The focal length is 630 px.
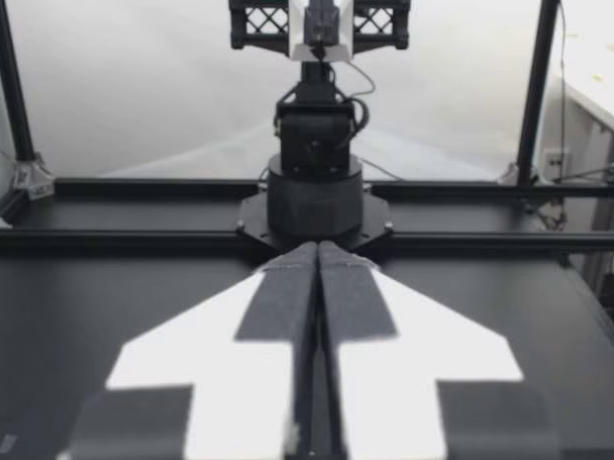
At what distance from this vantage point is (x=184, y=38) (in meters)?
1.015

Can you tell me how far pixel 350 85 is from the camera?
102.4 centimetres

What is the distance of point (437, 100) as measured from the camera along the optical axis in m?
1.039

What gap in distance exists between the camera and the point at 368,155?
107.8 cm

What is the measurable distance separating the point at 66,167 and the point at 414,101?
604 millimetres

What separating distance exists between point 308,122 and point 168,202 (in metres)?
0.341

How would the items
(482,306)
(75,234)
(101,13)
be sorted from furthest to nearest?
1. (101,13)
2. (75,234)
3. (482,306)

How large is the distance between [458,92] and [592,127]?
332mm

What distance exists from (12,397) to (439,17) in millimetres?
776

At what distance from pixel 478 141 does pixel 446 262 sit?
0.372 metres

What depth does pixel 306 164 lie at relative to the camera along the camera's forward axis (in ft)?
2.444

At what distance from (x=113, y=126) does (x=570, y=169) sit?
858 mm

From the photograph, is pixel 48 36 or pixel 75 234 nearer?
pixel 75 234

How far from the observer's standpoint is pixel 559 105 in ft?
3.710

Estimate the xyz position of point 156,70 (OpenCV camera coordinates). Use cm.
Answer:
(-24.4, -26.0, 103.6)

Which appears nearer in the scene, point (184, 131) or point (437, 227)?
point (437, 227)

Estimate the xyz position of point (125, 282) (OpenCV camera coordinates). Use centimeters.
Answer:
(-21.3, 6.2, 74.8)

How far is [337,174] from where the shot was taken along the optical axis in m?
0.757

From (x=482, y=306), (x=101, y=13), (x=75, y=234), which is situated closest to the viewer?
(x=482, y=306)

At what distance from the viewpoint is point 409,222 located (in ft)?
2.854

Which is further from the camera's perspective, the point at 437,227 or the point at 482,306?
the point at 437,227

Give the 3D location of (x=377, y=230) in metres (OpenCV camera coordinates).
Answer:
(0.089, 0.001, 0.791)

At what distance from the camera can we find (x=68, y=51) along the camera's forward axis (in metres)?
1.013
